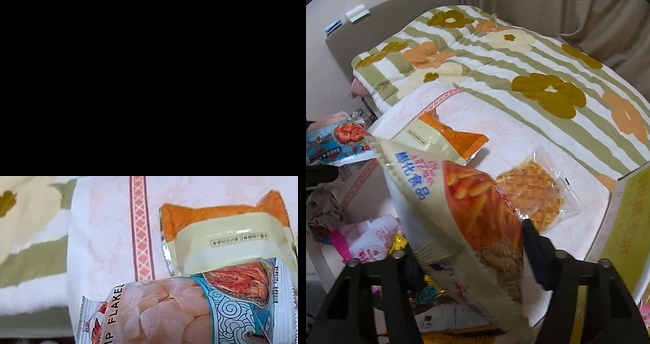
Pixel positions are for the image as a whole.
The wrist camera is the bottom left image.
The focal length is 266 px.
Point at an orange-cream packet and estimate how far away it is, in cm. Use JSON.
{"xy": [225, 237], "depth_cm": 19.2}
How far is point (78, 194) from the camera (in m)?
0.257
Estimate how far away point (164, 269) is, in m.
0.233
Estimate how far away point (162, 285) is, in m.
0.103
